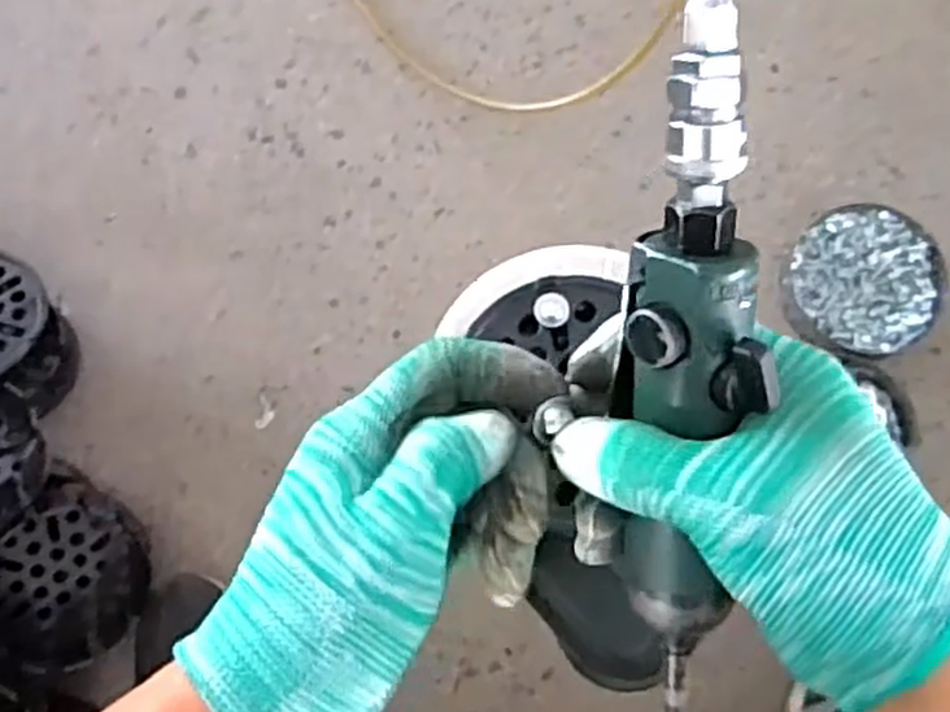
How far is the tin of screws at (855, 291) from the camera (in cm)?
80.9
